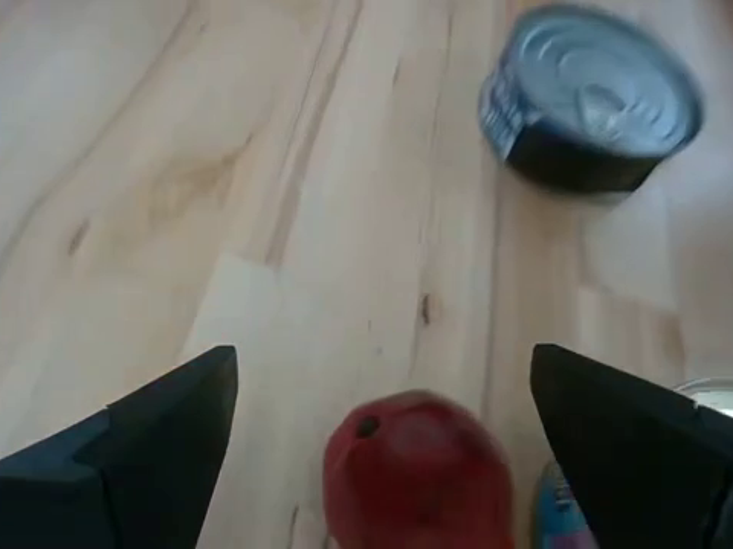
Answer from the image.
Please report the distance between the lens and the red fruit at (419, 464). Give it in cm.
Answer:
Approximately 10.6 cm.
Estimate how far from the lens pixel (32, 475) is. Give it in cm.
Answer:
Somewhere near 5.1 cm.
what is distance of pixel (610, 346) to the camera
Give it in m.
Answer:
I'd estimate 0.185 m.
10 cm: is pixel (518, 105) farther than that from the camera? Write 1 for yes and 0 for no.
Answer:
1
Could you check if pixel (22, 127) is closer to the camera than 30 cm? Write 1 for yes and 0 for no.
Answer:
1
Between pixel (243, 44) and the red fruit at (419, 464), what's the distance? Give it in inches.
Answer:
About 7.5 in, straight-line.
